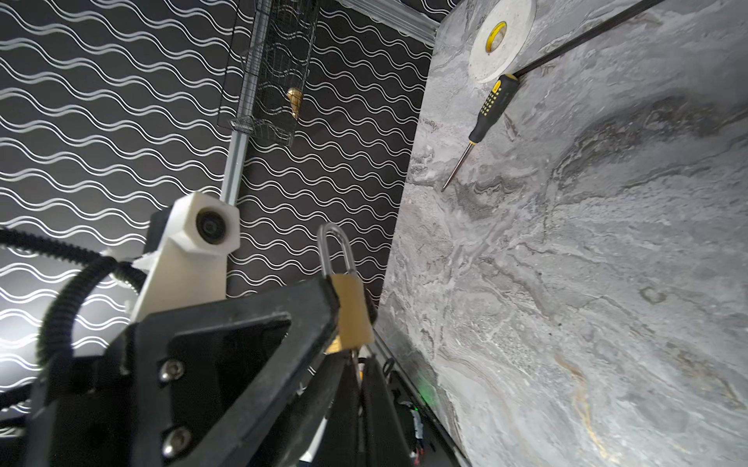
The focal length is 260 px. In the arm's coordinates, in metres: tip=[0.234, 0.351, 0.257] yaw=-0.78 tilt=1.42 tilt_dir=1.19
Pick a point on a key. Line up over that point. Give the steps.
Key: at (354, 355)
Where the gripper would land: (358, 376)
Error right in the image ~ 0.004 m
Error up in the image ~ 0.006 m
Image right, in the arm's axes = (cos(yaw), sin(yaw)) = (cos(-0.78), sin(-0.78)) = (0.711, -0.703)
Image up, in the arm's axes = (-sin(yaw), cos(yaw)) = (0.703, 0.711)
Move = error right * image right + error up * image up = 0.004 * (0.711, -0.703) + 0.006 * (0.703, 0.711) = (0.007, 0.001) m
New position = tip + move = (0.234, 0.351) + (0.007, 0.001) = (0.241, 0.352) m
Distance to move = sqrt(0.007**2 + 0.001**2) = 0.007 m
Lined up before moving (within 0.02 m)? 0.007 < 0.02, so yes
